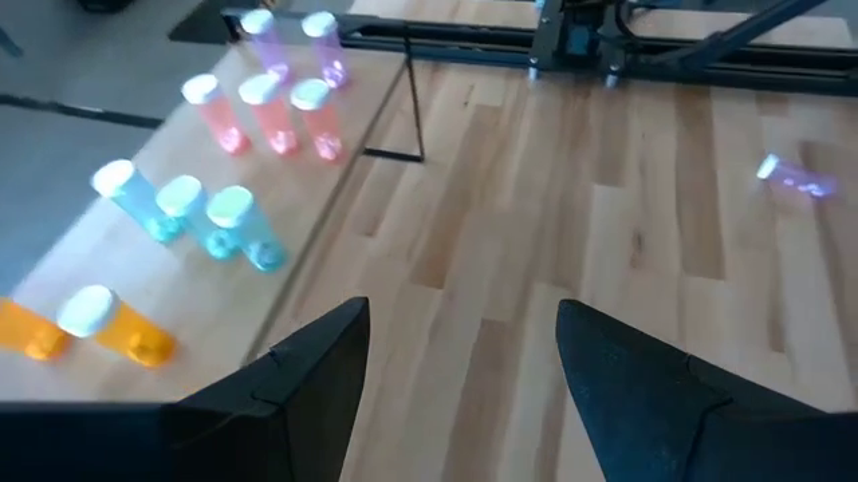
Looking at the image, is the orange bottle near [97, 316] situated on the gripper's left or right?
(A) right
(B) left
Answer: (B)
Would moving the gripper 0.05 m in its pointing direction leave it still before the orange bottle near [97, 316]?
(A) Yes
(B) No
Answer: (A)
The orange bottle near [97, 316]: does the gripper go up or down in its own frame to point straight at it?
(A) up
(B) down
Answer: (B)
